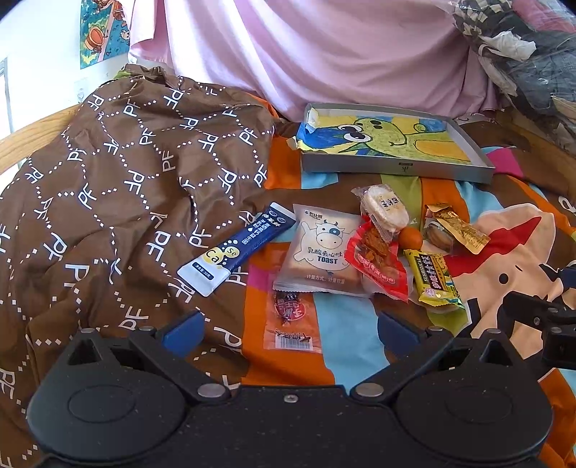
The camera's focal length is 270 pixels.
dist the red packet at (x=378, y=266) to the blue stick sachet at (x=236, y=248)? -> I'd say 6.3 inches.
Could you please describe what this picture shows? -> Several colourful packets and a small round orange item lie on a patterned cloth in front of a shallow tray with a cartoon picture inside, with black gripper parts visible at the bottom of the view.
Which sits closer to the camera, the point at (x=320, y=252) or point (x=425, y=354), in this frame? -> Point (x=425, y=354) is the nearer one.
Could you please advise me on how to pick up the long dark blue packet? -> Grip it gently across its narrow width near the middle so that it stays balanced and isn't crushed.
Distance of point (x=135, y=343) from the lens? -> Estimated at 3.0 inches.
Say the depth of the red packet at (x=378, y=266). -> The camera is 11.4 inches from the red packet at (x=378, y=266).
